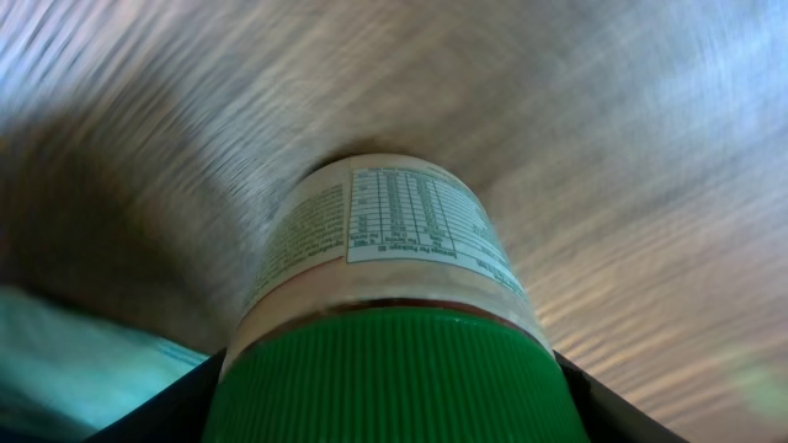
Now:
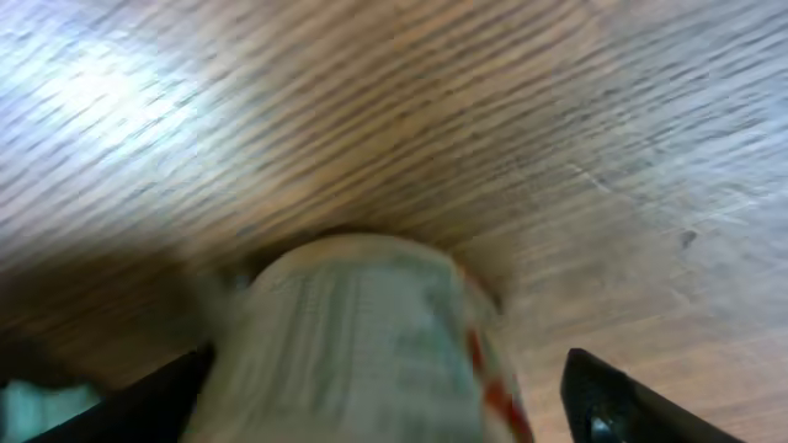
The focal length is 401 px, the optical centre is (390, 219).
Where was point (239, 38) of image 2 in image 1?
out of view
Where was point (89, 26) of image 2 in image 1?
out of view
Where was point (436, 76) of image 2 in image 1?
out of view
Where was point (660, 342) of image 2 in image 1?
[555, 127]
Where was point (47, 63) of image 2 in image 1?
out of view
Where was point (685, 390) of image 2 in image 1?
[604, 185]
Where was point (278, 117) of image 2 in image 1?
out of view
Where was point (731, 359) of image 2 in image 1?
[637, 134]
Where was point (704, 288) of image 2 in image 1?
[574, 46]
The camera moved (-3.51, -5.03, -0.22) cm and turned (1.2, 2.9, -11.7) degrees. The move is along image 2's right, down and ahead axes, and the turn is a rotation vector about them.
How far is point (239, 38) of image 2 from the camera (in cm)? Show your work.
Same point in image 1: out of view, so can't triangulate
Depth ≈ 7.6 cm
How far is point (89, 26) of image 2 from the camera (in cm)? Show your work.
Same point in image 1: out of view, so can't triangulate
Depth ≈ 7.5 cm
